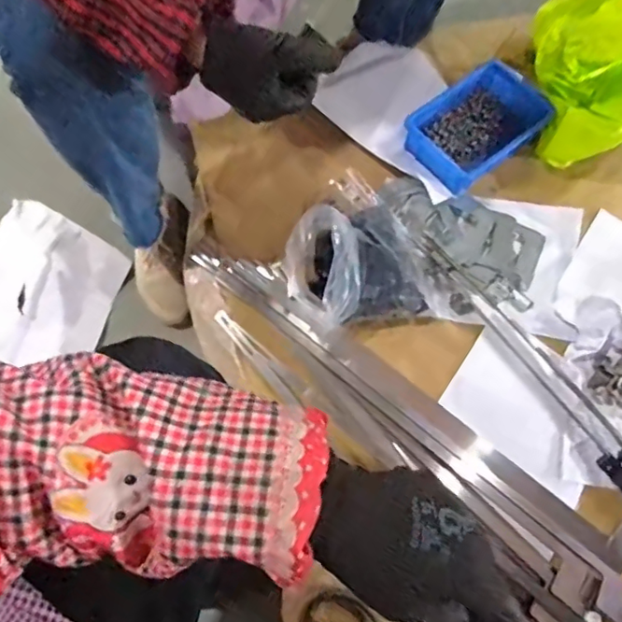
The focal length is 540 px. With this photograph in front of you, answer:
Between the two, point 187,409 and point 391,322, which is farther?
point 391,322

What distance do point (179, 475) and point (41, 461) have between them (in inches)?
2.50

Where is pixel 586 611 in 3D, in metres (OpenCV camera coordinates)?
(0.316, 0.345, 0.625)

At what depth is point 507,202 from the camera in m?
0.807

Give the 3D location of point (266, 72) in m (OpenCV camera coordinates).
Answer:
(-0.035, -0.189, 0.432)

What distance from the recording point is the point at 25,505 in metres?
0.260

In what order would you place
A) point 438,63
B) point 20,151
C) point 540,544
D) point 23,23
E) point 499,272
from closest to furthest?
1. point 23,23
2. point 540,544
3. point 499,272
4. point 438,63
5. point 20,151

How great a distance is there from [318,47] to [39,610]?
443 mm

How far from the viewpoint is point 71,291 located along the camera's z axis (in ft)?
2.674

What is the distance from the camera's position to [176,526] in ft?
0.848

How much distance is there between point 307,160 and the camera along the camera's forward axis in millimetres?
846

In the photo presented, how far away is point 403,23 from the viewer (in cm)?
81.6

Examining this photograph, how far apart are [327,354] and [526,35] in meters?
0.627

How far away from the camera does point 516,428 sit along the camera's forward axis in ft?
2.300

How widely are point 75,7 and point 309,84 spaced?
0.633ft

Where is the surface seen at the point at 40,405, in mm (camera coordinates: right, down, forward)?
(-134, 47, 271)

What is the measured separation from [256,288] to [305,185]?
0.582 feet

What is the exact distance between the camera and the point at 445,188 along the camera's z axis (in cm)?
80.3

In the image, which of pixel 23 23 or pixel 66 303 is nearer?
pixel 23 23

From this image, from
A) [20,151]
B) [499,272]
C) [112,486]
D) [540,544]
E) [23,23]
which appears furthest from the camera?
[20,151]

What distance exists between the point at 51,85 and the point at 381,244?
40.3cm

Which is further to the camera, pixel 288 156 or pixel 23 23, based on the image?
pixel 288 156

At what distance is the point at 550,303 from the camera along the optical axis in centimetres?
76.0
